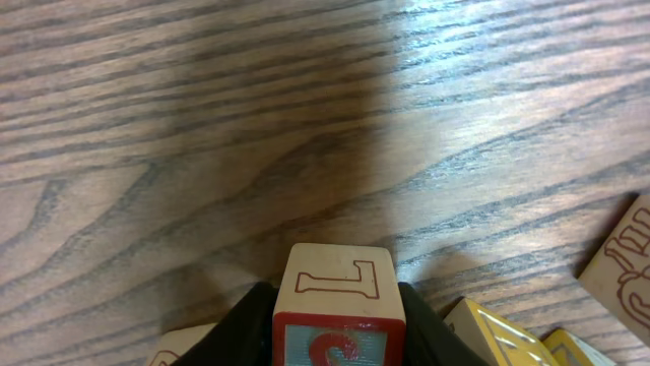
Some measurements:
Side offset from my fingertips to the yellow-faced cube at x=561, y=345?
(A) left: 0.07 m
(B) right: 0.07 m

B

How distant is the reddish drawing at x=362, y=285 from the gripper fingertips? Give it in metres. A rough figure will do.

0.02 m

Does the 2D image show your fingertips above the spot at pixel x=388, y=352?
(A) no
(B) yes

B

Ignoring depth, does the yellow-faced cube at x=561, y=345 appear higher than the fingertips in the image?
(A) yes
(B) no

B

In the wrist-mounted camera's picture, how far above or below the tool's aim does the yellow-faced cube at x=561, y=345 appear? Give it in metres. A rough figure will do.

down: 0.02 m

